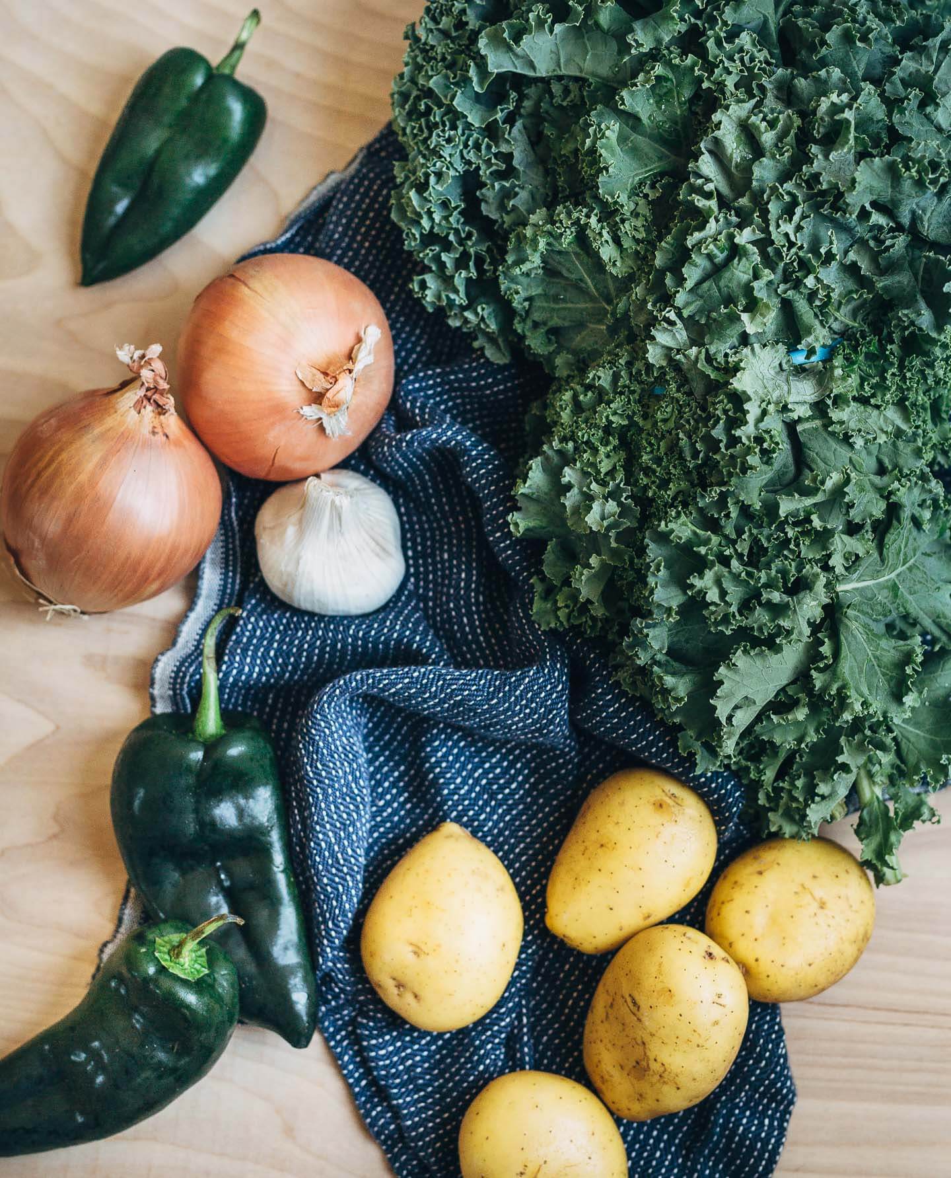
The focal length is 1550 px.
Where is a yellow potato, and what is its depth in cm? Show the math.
Location: (442, 931)
Edge pixels: (426, 1030), (459, 827)
Apparent size = √((459 - 426)² + (1030 - 827)²) = 206 px
Real size ≈ 7.6 cm
Depth = focal length · real size / apparent size = 1550 · 7.6 / 206 = 57.2 cm
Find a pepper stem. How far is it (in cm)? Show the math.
Location: (210, 684)
Edge pixels: (205, 742), (219, 609)
Apparent size = √((219 - 205)² + (742 - 609)²) = 134 px
Real size ≈ 5.1 cm
Depth = focal length · real size / apparent size = 1550 · 5.1 / 134 = 59.0 cm
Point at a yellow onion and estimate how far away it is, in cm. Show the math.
Location: (286, 367)
Edge pixels: (253, 478), (314, 258)
Apparent size = √((314 - 253)² + (478 - 258)²) = 228 px
Real size ≈ 8.5 cm
Depth = focal length · real size / apparent size = 1550 · 8.5 / 228 = 57.8 cm
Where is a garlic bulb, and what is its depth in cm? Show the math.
Location: (331, 544)
Edge pixels: (261, 508), (401, 580)
Apparent size = √((401 - 261)² + (580 - 508)²) = 157 px
Real size ≈ 6.1 cm
Depth = focal length · real size / apparent size = 1550 · 6.1 / 157 = 60.2 cm
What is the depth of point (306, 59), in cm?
63.6
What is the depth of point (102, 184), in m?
0.612
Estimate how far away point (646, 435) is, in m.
0.553
